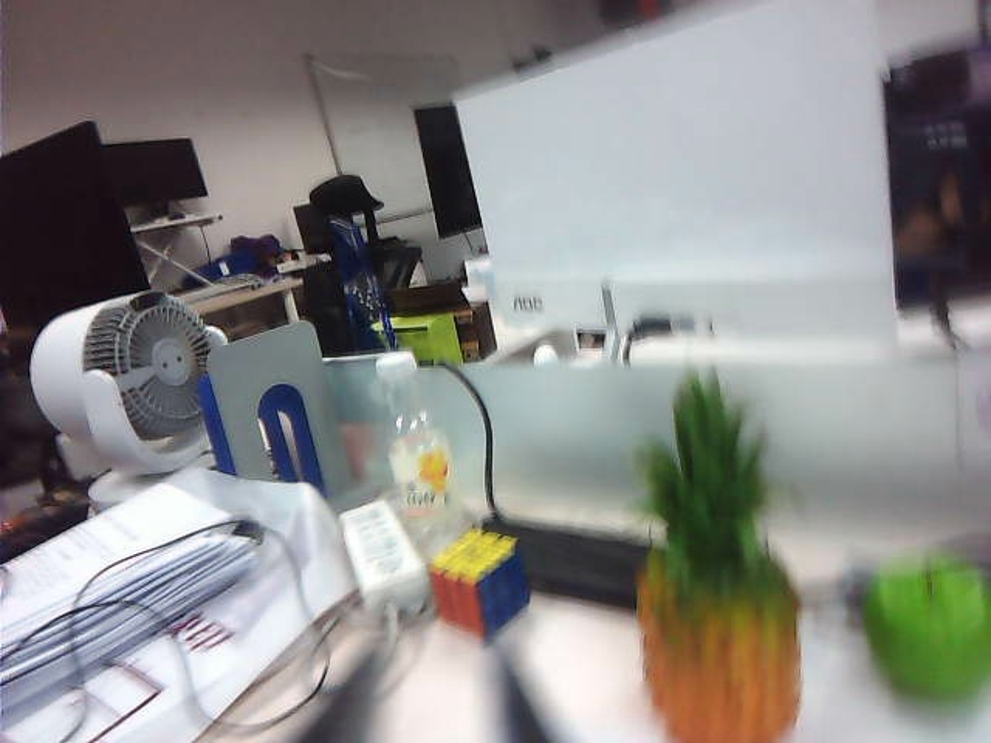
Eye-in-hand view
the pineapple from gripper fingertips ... 34 centimetres
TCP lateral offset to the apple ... 25 centimetres right
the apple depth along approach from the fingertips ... 23 centimetres
